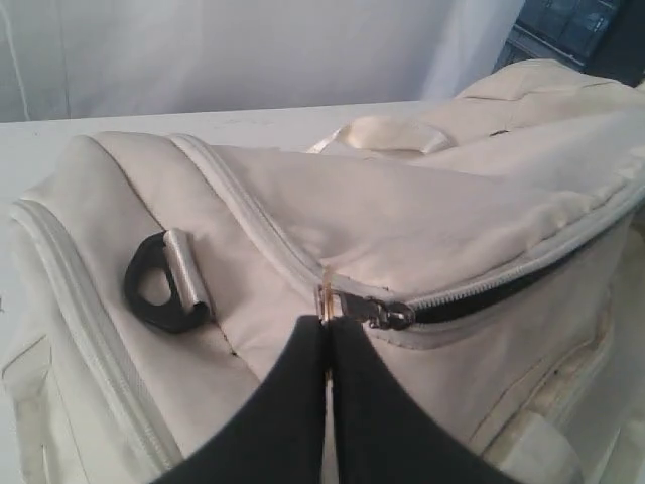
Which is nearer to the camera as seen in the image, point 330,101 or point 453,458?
point 453,458

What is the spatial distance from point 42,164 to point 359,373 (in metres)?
0.532

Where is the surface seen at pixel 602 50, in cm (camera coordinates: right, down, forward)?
(106.6, -64.0, 190.3)

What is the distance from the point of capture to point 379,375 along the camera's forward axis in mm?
88

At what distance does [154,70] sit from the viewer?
63.9 cm

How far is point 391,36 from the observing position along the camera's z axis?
77.7cm

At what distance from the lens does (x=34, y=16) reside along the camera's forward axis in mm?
552

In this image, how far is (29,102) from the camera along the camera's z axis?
60.5cm

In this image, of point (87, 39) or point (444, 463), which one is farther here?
point (87, 39)

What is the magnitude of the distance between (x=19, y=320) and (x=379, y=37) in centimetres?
61.6

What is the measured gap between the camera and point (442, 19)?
807 mm

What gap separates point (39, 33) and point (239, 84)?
0.800 feet

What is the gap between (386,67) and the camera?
81.0 cm

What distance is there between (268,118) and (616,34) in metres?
1.734

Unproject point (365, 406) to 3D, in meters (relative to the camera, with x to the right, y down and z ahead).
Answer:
(0.007, 0.029, 0.078)

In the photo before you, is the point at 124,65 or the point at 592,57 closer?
the point at 124,65

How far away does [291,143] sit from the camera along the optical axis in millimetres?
639

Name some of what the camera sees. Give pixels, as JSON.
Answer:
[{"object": "slider", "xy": [388, 314]}, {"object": "black D-ring", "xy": [160, 284]}, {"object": "zipper pull ring", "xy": [325, 299]}]
